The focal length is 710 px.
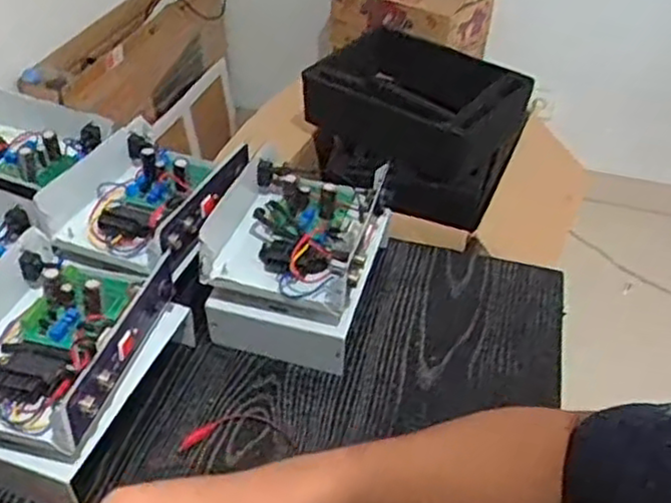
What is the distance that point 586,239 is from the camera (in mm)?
2013

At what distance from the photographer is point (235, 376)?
2.320 ft

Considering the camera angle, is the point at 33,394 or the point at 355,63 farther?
the point at 355,63

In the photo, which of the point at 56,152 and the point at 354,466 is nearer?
the point at 354,466

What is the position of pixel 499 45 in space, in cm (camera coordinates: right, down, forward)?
(25.9, -32.6, 113.4)

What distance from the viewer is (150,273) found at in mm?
688

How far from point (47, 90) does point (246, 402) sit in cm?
119.8

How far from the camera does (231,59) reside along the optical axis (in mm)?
2358

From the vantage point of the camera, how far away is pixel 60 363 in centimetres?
59.3

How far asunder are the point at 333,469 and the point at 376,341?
37.0cm

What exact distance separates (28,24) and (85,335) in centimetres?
140.8

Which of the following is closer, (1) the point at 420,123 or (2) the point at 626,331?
(1) the point at 420,123

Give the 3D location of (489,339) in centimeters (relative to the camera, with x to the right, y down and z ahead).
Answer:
(16.3, 9.3, 76.1)

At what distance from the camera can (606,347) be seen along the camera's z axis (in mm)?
2031

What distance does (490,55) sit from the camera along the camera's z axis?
116.1 centimetres

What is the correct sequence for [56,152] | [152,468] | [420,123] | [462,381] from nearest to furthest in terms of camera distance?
[152,468]
[462,381]
[56,152]
[420,123]

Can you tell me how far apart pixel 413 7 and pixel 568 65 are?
2.026ft

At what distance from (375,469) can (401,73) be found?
33.80 inches

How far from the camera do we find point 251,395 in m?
0.69

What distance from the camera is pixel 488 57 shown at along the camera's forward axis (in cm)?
116.6

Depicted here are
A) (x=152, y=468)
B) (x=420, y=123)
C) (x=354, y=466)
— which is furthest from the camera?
(x=420, y=123)

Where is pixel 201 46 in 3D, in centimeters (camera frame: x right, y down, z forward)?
(-40.9, -62.4, 213.2)

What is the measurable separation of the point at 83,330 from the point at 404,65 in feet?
2.38
